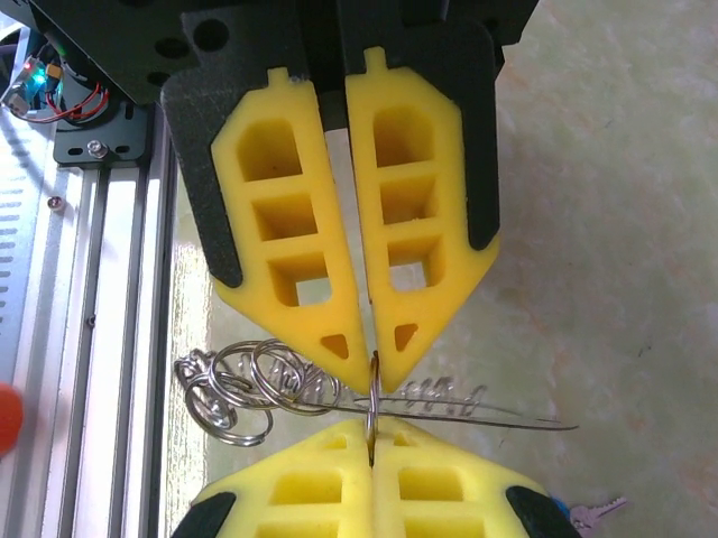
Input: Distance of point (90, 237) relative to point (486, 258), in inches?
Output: 12.9
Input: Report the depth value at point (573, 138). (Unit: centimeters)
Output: 36.3
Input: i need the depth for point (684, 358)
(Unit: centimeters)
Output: 31.1
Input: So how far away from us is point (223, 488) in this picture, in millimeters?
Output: 65
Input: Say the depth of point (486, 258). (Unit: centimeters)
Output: 8.5
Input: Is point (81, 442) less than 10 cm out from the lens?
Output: no
